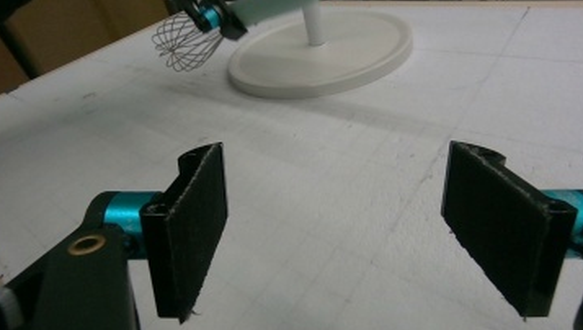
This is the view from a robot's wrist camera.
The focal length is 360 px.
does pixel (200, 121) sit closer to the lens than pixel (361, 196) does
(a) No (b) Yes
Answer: (a)
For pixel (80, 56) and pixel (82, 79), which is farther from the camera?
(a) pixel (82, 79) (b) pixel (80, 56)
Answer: (b)
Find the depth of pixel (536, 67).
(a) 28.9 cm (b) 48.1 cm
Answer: (a)
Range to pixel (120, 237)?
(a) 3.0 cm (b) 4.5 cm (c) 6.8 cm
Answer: (c)
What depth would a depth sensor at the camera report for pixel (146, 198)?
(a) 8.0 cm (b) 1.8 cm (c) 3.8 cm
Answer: (a)
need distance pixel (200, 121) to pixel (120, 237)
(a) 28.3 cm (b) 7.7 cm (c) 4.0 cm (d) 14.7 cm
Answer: (a)
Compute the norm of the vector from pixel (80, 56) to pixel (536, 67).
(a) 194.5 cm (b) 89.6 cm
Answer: (a)
